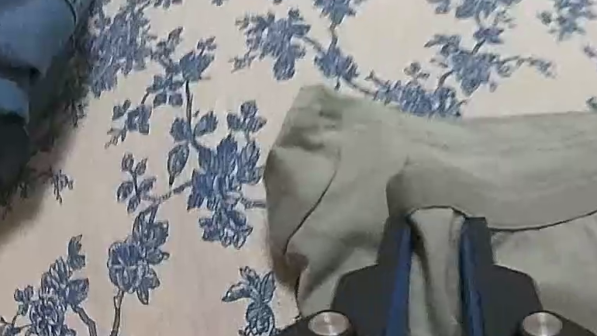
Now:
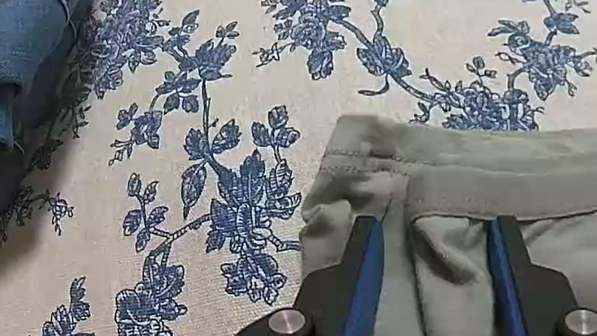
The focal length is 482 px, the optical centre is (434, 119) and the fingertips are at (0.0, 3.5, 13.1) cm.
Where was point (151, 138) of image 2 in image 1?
[142, 126]
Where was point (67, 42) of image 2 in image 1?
[69, 49]
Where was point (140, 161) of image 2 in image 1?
[132, 144]
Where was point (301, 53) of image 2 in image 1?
[268, 61]
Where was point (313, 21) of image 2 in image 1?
[279, 36]
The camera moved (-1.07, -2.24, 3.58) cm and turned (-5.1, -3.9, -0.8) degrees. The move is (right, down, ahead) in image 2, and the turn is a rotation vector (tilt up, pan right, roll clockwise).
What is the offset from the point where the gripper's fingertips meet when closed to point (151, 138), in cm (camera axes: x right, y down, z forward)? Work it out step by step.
Match in image 1: (142, 126)
Lens distortion: significant, but it mostly cancels in the depth
Corrected for the turn = (142, 126) rotated by (5.1, 3.9, 0.8) degrees = (185, 80)
Disparity in y = 80 - 138 = -58 px
Pixels from centre = 80 - 119 = -39 px
Depth = (focal length * move down - pixels from centre * move ahead) / disparity = (482 * (-2.24) - (-39) * 3.58) / (-58) = (-1079.68 - (-139.62)) / (-58) = -940.06 / (-58) = 16.2 cm
Right of the camera ~ -10.9 cm
Down from the camera ~ 0.7 cm
From the fingertips = (right, down, depth) - fingertips = (-10.9, 0.7, 16.2) - (0.0, 3.5, 13.1) = (-10.9, -2.8, 3.1) cm
If I closed now, would that point be between the fingertips? no
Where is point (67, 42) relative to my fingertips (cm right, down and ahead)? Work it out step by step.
Match in image 1: (69, 49)
Lens distortion: too large to triangulate
Estimated depth ~ 17.0 cm
Right of the camera ~ -16.7 cm
Down from the camera ~ -3.5 cm
From the fingertips = (right, down, depth) - fingertips = (-16.7, -3.5, 17.0) - (0.0, 3.5, 13.1) = (-16.7, -7.0, 3.9) cm
If I closed now, would that point be between the fingertips? no
